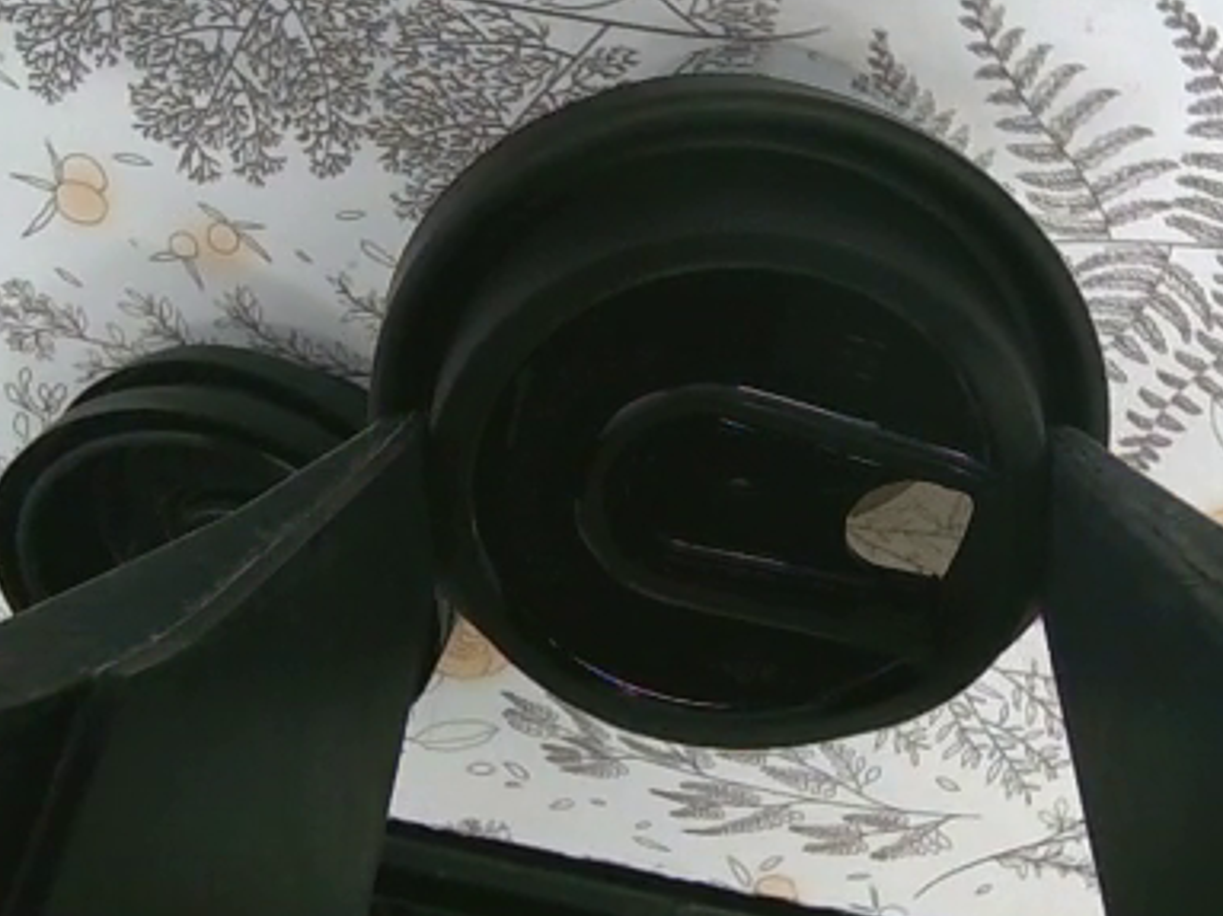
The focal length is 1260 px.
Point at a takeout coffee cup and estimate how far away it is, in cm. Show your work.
Position in the image: (707, 327)
Edge pixels: (397, 279), (1044, 537)
Apparent span = √((1044 − 397)² + (537 − 279)²) = 697 px
Actual span ≈ 7.9 cm
Distance = focal length × actual span / apparent span = 1260 × 7.9 / 697 = 14.3 cm
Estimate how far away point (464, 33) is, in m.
0.234
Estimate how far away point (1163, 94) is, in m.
0.226
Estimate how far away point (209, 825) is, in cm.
8.6
